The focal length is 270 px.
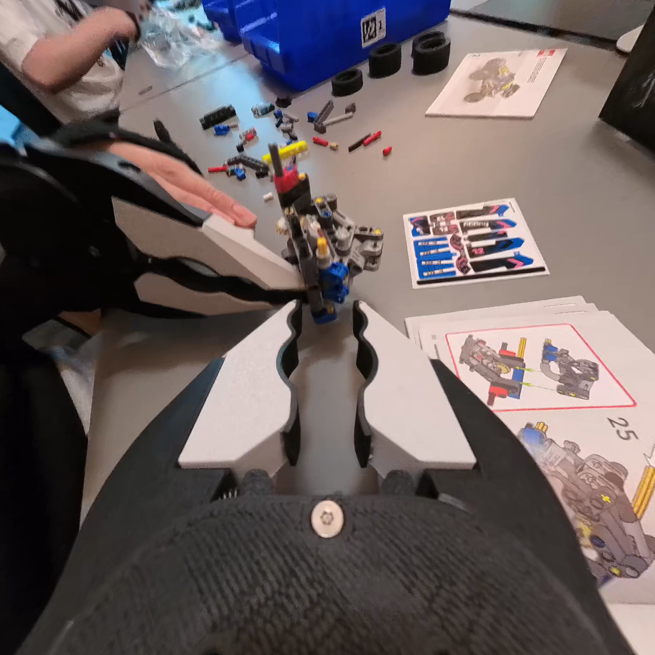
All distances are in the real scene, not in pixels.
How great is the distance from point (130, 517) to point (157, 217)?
0.124 m

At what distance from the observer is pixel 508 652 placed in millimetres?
37

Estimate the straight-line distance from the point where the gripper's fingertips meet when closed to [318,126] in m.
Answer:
0.294

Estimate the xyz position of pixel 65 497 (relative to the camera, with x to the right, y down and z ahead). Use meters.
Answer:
(-0.187, 0.121, 0.196)

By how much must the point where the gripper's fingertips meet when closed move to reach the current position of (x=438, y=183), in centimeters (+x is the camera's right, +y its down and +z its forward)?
(9.9, -11.5, 9.3)

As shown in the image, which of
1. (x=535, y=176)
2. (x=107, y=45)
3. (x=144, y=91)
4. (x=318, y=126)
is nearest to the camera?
(x=535, y=176)

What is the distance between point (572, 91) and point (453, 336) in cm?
30.3

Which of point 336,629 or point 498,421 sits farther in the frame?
point 498,421

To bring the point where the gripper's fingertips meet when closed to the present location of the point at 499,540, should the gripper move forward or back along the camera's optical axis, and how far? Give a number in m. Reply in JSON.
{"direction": "back", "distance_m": 0.106}

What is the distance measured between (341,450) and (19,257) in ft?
0.671

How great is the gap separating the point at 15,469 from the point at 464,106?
0.497m

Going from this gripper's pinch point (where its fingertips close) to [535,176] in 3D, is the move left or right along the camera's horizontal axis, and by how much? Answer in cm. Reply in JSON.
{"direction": "right", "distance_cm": 16.9}

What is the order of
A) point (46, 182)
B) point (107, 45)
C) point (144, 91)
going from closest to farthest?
point (46, 182) < point (144, 91) < point (107, 45)

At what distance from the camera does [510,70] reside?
30.5 centimetres

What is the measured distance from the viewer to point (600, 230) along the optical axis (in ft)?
0.609

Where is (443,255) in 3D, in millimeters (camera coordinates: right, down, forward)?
(86, -54, 205)

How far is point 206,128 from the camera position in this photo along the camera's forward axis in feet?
1.389

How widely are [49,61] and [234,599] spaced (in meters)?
1.172

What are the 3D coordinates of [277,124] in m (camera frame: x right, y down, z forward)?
(-0.067, -0.274, 0.370)

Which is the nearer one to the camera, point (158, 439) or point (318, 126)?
point (158, 439)

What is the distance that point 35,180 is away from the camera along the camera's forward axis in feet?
0.389

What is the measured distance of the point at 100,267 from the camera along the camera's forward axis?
0.151m

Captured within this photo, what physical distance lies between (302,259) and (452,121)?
10.94 inches

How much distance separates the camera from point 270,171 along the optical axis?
309mm

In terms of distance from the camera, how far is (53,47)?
68.1 centimetres

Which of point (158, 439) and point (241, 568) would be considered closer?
point (241, 568)

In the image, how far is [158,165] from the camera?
15.3 cm
